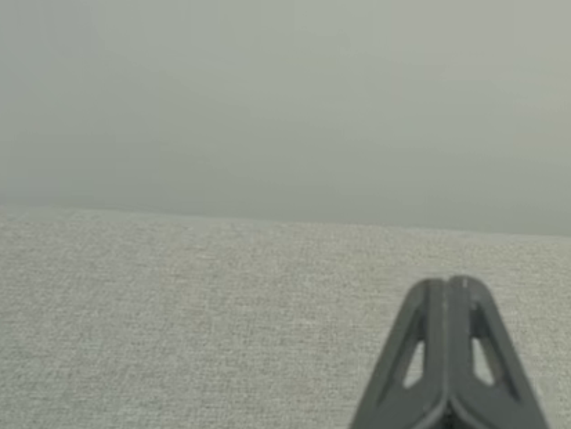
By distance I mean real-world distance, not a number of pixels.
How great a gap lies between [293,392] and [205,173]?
440 mm

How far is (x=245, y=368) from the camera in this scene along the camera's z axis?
1.031 feet

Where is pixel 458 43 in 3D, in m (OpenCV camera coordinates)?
(0.157, -0.156, 0.605)

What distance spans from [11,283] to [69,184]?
37.8 centimetres

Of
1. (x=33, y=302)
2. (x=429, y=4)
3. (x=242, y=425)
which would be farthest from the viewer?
(x=429, y=4)

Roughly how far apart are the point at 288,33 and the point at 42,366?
40.1cm

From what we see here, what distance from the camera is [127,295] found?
36.8 cm

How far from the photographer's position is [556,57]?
59.4cm

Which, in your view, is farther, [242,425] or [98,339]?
[98,339]

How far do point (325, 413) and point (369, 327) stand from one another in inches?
2.57

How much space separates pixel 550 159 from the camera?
0.640 metres

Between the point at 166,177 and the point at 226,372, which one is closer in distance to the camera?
the point at 226,372

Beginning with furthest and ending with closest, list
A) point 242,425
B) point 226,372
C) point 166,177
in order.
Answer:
point 166,177 → point 226,372 → point 242,425

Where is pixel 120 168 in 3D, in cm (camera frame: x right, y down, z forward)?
(-16.0, -4.6, 72.9)

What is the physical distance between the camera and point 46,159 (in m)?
0.739

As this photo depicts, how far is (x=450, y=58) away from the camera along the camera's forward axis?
0.613m

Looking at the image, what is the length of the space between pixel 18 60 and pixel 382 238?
42.5cm

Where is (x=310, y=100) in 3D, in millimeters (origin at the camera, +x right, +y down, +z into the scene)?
(26, -108, 658)

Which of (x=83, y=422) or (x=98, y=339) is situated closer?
(x=83, y=422)

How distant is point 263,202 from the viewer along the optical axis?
720mm

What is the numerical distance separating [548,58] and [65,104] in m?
0.459

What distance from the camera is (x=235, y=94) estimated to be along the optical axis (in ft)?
2.194

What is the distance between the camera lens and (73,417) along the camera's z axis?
291mm
